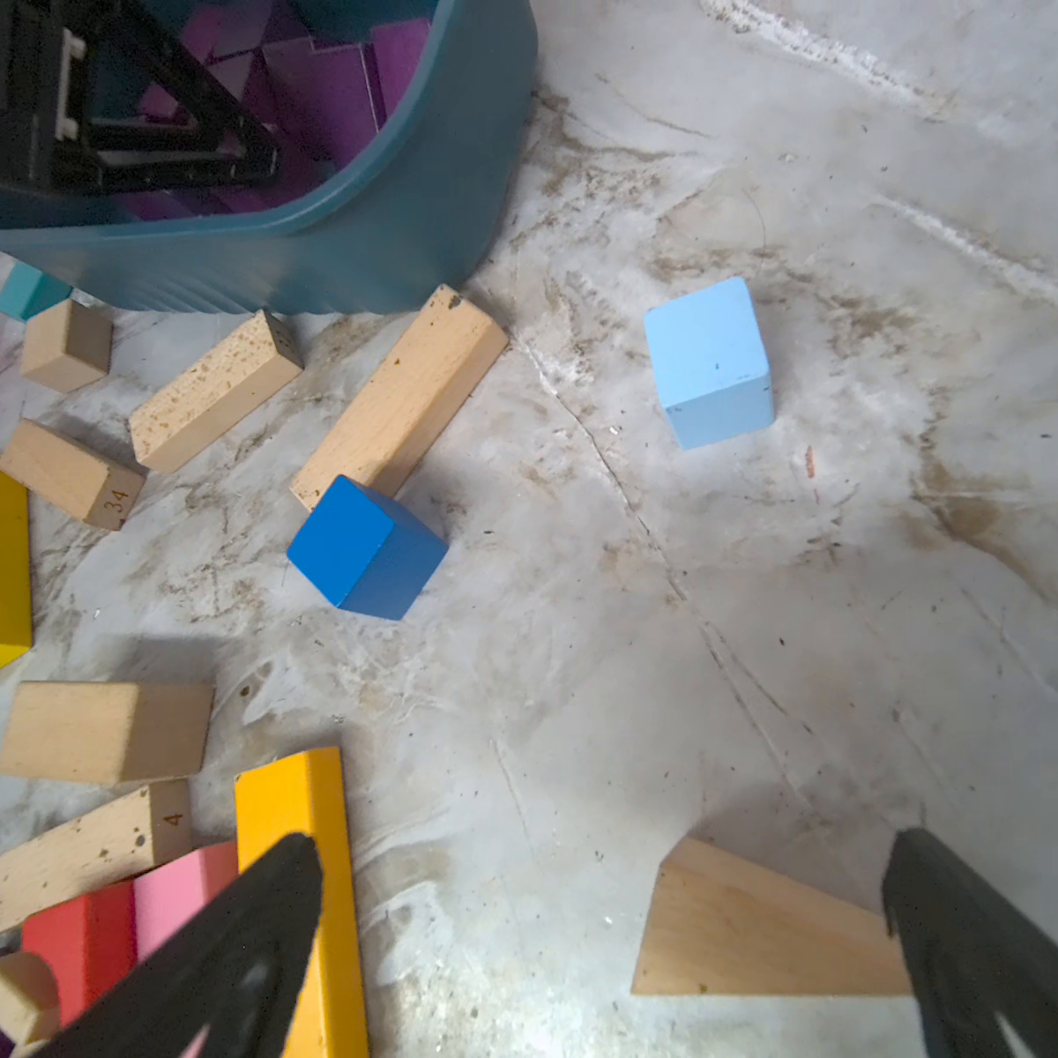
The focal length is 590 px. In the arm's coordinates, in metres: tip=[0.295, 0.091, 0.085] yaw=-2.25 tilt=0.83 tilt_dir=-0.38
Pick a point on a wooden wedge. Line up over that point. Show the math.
Wooden wedge: at (761, 934)
Where the gripper would land: (692, 814)
Offset right in the image ≈ 0.019 m
Offset up in the image ≈ -0.018 m
Image right, in the arm's axes = (cos(yaw), sin(yaw)) = (cos(-2.25), sin(-2.25)) = (-0.628, -0.778)
Image up, in the arm's axes = (-sin(yaw), cos(yaw)) = (0.778, -0.628)
Move = offset right × image right + offset up × image up = 0.019 × (-0.628, -0.778) + (-0.018) × (0.778, -0.628) = (-0.026, -0.003) m
Goal = tip + move = (0.295, 0.091) + (-0.026, -0.003) = (0.269, 0.088) m
Length of the move = √((-0.026)² + (-0.003)²) = 0.026 m
Lined up to begin with (within 0.02 m)? 0.026 ≥ 0.02, so no
